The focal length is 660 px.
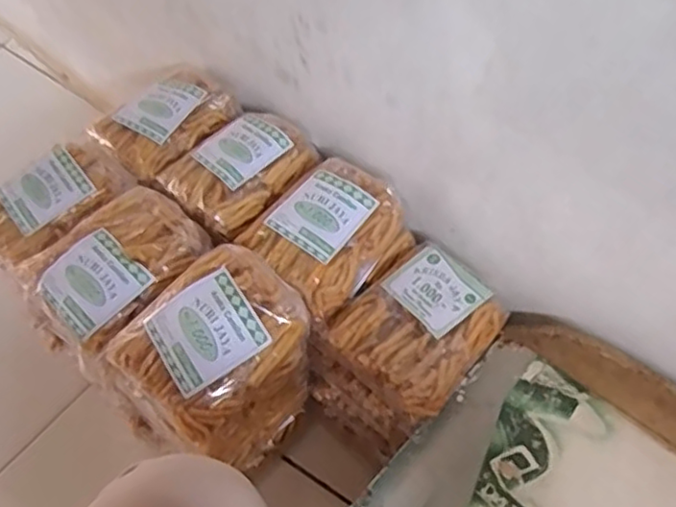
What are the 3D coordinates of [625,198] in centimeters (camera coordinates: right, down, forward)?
(24.7, -4.7, 57.6)

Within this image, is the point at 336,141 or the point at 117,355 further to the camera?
the point at 336,141

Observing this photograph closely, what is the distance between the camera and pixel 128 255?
70.3cm

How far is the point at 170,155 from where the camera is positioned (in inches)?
33.14

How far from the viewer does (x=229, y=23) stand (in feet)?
2.709

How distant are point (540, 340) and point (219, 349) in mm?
347

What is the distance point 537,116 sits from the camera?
59.7 centimetres

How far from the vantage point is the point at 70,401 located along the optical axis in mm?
879

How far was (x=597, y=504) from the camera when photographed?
2.079ft

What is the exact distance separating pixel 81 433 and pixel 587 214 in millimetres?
689

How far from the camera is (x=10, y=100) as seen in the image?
1329mm

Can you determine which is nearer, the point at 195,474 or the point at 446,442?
the point at 195,474

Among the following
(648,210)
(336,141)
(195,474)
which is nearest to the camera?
(195,474)

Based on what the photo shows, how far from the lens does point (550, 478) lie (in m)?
0.651

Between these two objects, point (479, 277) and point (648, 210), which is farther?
point (479, 277)

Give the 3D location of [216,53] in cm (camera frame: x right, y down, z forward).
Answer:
(-16.5, -27.1, 88.2)

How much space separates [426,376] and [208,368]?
0.224 meters

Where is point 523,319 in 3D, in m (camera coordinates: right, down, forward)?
(0.209, 0.074, 0.748)

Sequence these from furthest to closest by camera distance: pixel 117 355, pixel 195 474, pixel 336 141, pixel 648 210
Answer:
pixel 336 141
pixel 117 355
pixel 648 210
pixel 195 474

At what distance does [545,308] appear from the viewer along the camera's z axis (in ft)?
2.392

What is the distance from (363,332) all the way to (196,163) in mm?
297

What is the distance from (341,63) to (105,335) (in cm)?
39.2

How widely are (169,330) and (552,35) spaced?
1.423 feet
